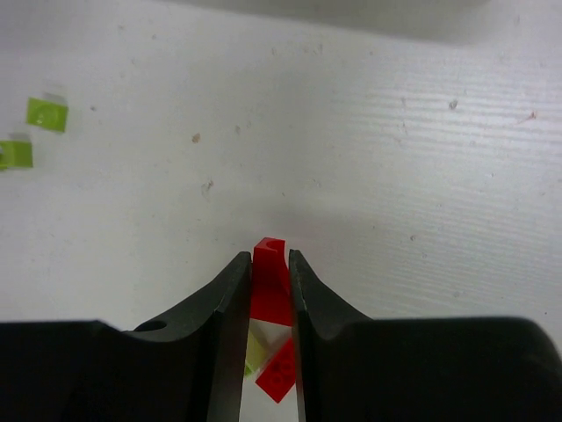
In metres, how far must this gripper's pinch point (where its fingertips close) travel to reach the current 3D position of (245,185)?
0.052

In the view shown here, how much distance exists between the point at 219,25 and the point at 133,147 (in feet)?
0.270

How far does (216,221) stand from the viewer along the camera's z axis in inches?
7.55

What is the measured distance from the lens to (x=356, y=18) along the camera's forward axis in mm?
164

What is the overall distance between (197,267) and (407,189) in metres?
0.121

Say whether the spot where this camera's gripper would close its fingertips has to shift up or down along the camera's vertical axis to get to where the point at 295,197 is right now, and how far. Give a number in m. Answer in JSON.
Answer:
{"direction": "up", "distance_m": 0.028}

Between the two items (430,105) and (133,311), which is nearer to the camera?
(430,105)

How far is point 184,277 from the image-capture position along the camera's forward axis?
0.200 m

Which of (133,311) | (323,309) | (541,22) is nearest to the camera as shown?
(323,309)

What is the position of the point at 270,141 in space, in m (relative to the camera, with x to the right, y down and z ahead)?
(-0.006, -0.037, 0.180)

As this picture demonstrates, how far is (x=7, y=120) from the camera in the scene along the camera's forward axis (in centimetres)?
22.2

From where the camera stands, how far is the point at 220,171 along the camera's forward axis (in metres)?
0.188

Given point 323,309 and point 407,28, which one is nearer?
point 323,309

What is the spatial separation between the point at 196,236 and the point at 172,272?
1.07 inches

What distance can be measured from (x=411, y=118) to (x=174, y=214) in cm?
13.5

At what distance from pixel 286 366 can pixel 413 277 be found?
7.7cm

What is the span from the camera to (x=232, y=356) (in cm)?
8.4

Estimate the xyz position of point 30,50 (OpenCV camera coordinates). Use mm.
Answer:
(-156, -101, 212)

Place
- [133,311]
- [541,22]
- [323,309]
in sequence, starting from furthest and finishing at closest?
[133,311] → [541,22] → [323,309]

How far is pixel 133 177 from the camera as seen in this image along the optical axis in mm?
202

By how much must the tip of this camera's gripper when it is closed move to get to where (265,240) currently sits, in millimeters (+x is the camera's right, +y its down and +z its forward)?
(-3, -7, 13)

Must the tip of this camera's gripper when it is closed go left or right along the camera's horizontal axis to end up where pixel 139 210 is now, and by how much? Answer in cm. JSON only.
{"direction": "left", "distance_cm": 7.9}

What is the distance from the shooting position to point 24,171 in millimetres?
222

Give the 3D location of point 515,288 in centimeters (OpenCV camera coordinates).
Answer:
(10.7, 3.5, 15.8)

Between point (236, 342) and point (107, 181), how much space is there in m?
0.157

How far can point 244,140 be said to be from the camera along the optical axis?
0.183 m

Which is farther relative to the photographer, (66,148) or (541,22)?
(66,148)
